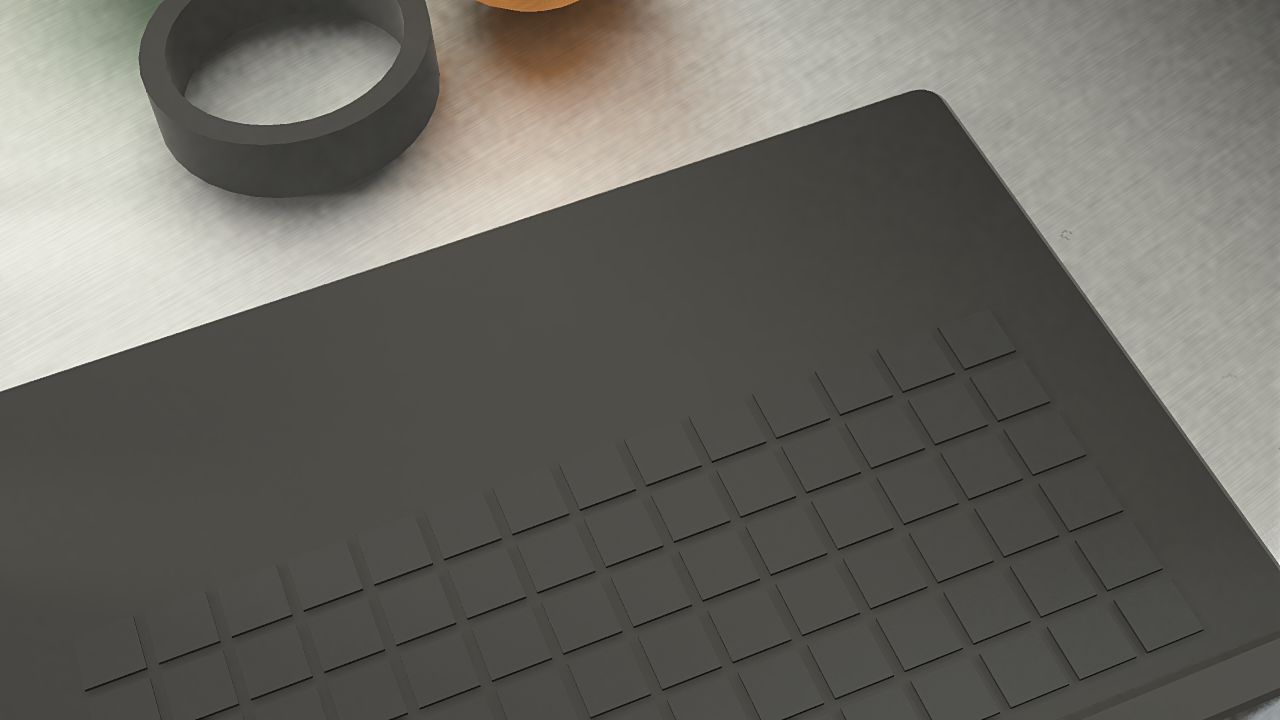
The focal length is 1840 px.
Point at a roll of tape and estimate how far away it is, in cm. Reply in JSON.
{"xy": [296, 146], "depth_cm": 55.8}
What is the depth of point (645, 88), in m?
0.597
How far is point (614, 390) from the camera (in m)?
0.511
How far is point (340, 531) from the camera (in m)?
0.487
